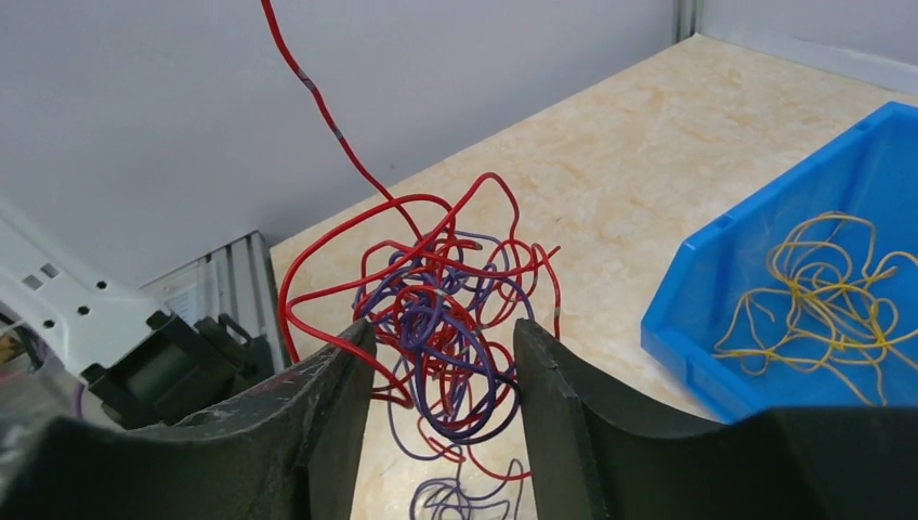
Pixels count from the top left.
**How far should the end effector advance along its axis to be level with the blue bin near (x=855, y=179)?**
0.196 meters.

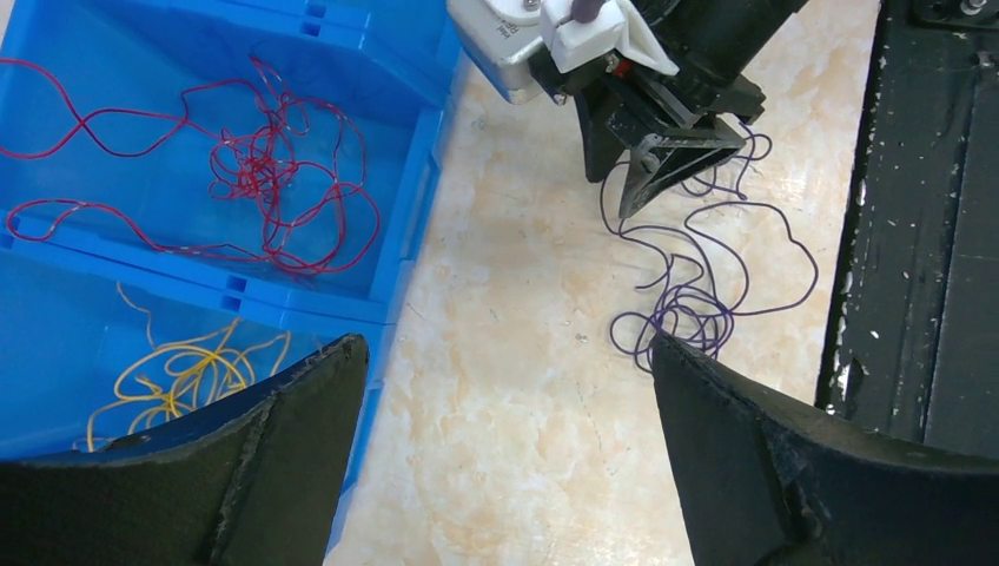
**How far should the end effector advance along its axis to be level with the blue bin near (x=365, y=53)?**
0.188 meters.

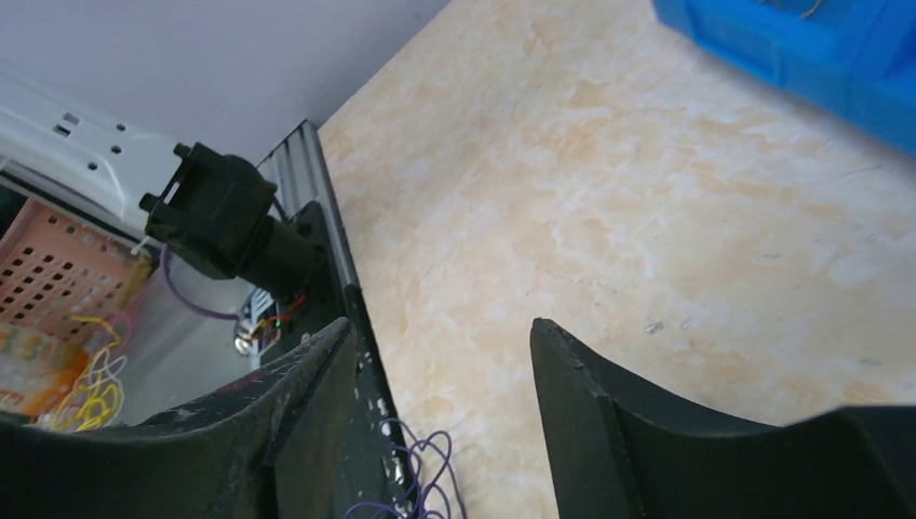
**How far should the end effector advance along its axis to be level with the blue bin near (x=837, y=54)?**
0.111 meters.

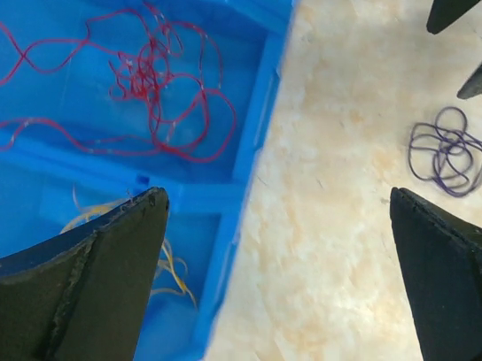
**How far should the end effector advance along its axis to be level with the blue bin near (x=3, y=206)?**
0.107 meters.

